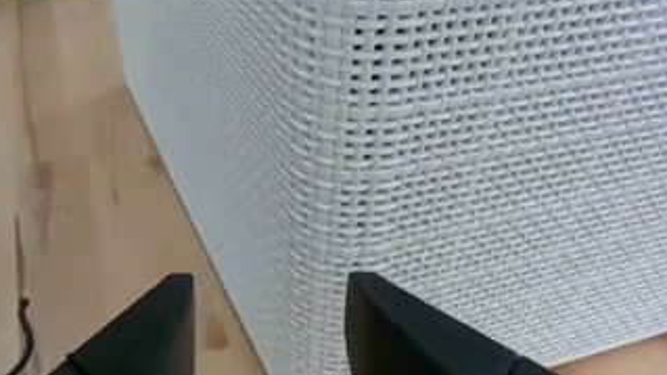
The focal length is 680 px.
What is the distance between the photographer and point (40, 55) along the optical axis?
0.51 meters

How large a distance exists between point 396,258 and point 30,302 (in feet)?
0.59

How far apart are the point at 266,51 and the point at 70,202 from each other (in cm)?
21.8

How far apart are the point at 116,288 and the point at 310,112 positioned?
17.6 centimetres

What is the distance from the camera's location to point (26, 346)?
0.885ft

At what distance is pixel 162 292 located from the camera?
0.309ft

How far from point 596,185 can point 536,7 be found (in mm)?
76

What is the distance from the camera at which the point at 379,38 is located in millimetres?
162

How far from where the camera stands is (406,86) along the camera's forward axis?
0.17 metres

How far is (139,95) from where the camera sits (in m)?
0.43

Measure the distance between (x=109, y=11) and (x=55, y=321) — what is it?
15.36 inches

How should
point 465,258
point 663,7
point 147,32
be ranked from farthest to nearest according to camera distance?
point 147,32
point 465,258
point 663,7

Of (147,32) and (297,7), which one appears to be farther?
(147,32)

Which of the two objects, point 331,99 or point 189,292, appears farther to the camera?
point 331,99

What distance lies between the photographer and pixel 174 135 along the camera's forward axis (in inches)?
13.47

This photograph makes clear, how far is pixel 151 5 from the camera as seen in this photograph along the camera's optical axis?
12.57 inches

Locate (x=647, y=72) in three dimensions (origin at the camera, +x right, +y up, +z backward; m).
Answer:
(0.087, 0.032, -0.208)

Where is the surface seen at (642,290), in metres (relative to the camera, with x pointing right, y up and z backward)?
(0.117, -0.040, -0.283)

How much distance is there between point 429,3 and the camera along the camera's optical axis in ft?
0.53

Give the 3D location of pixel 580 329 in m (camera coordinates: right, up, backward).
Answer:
(0.095, -0.056, -0.282)

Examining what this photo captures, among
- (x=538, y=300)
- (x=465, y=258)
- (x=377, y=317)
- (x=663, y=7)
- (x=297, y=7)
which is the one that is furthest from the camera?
(x=538, y=300)

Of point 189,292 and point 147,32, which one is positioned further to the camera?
point 147,32
